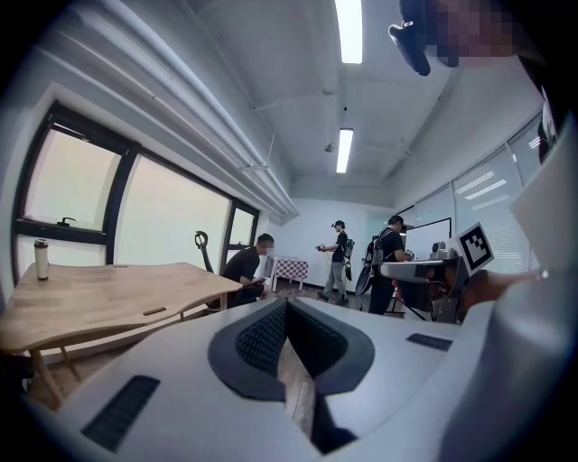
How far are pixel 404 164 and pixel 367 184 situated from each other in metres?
1.106

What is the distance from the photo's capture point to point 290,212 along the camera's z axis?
12.313 ft

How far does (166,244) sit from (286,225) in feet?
9.610

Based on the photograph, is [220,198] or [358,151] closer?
[220,198]

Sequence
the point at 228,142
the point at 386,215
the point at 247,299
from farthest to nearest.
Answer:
the point at 386,215 → the point at 247,299 → the point at 228,142

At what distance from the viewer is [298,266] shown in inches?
120.87

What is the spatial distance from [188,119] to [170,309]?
1.316 metres

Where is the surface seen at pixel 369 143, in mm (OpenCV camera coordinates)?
(1686, -1759, 2224)

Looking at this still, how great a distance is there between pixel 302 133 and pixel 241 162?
1602mm

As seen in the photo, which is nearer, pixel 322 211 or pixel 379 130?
pixel 379 130

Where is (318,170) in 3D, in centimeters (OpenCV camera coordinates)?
(88.9, -166.5, 354.9)

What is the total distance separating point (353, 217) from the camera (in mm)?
3389

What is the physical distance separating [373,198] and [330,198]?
1.204 meters

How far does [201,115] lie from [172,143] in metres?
0.388

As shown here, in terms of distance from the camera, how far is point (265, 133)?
7.116 ft

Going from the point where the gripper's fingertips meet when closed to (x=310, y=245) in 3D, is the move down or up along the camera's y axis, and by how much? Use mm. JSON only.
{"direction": "down", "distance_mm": 354}

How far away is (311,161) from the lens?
3.152 meters

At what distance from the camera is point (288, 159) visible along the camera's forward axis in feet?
10.596

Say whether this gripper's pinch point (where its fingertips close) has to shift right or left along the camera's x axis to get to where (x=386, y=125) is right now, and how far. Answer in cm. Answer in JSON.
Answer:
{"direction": "right", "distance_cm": 171.8}

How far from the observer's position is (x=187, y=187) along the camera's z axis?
1.406 meters

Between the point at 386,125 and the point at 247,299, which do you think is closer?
the point at 247,299

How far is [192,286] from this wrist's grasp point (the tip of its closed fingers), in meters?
0.994

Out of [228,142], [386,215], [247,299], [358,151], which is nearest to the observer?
[228,142]

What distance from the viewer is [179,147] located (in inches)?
37.04

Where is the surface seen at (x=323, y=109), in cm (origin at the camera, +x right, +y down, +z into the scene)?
(58.7, -190.3, 167.6)

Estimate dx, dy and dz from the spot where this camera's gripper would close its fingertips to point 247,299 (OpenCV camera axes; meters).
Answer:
(-0.449, 0.718, 1.298)

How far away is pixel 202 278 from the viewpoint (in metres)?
0.985
